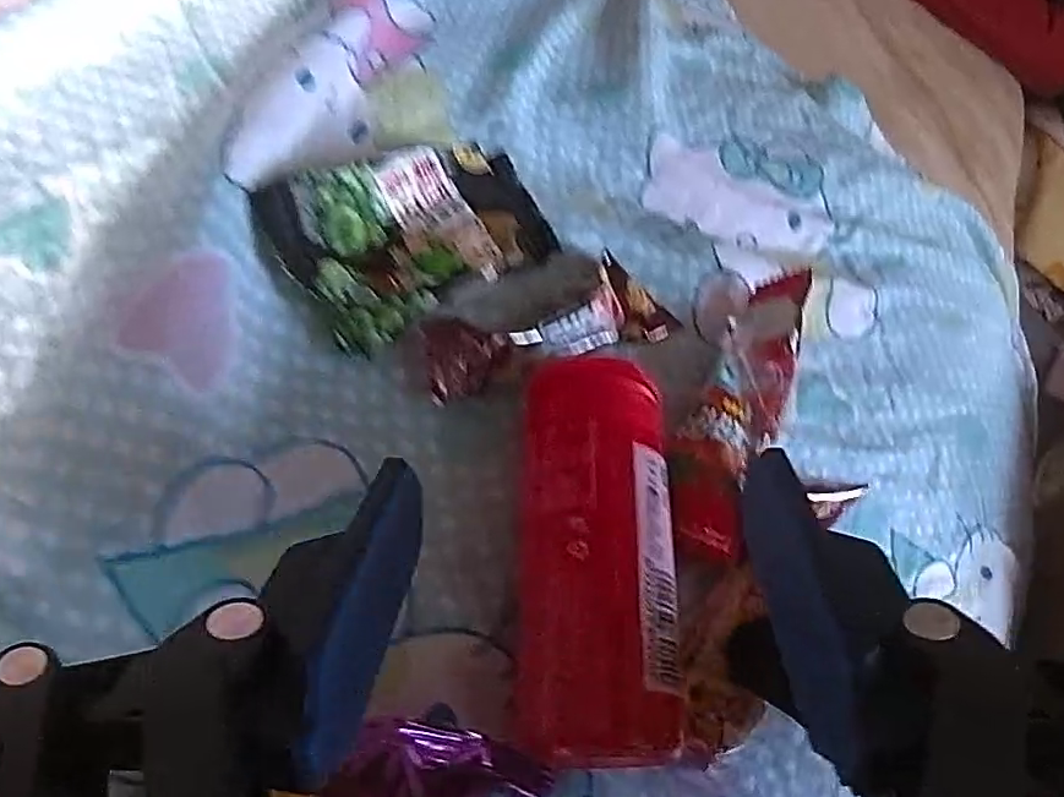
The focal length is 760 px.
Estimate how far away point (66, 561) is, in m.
0.12
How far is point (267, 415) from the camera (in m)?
0.16
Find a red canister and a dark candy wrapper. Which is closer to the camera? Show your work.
Red canister: pixel (598, 676), depth ≈ 13.2 cm
Dark candy wrapper: pixel (380, 234), depth ≈ 19.6 cm
Compare the depths: 13.2 < 19.6
Closer: red canister
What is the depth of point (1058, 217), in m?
0.78
